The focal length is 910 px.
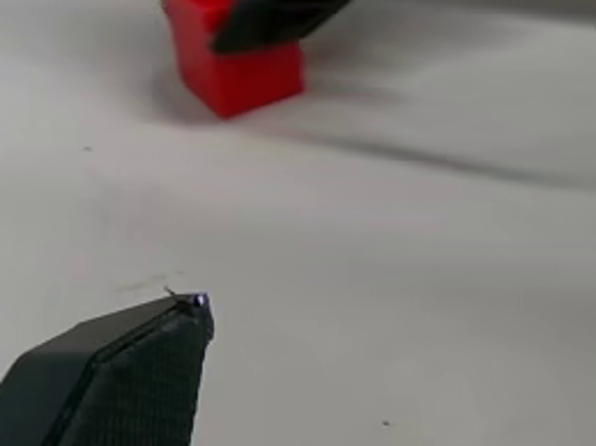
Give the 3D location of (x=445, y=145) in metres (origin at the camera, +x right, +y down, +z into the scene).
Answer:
(0.045, -0.023, 0.274)

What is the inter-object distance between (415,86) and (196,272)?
0.107m

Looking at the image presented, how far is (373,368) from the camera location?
0.206 metres

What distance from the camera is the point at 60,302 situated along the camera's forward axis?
0.770 ft

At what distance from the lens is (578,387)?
0.195 metres

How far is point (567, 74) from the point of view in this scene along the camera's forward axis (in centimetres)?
30.2

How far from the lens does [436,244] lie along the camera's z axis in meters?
0.239

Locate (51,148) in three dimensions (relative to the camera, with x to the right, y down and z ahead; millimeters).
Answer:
(-72, -22, 288)

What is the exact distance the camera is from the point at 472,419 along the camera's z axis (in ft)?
0.629

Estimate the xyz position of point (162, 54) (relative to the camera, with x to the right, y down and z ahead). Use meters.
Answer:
(-0.045, -0.058, 0.329)

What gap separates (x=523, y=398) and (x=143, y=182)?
5.12 inches

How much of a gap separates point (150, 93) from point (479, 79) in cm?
10.8

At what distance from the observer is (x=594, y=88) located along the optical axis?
29.5 centimetres

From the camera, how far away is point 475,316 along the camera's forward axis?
21.7 cm

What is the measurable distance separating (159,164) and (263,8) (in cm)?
5.5

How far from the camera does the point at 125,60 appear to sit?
0.326 meters
